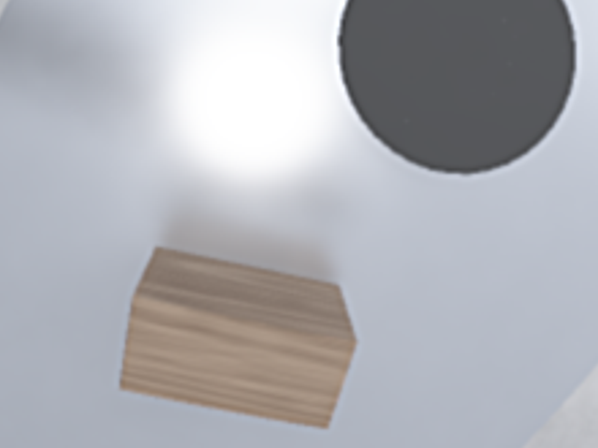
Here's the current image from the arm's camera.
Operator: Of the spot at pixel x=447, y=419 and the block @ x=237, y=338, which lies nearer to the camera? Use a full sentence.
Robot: Out of the spot at pixel x=447, y=419 and the block @ x=237, y=338, closest to the camera is the block @ x=237, y=338.
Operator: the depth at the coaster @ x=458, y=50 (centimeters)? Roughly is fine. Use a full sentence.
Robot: The coaster @ x=458, y=50 has a depth from the camera of 23 centimetres.
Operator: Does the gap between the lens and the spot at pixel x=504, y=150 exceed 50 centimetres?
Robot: nope
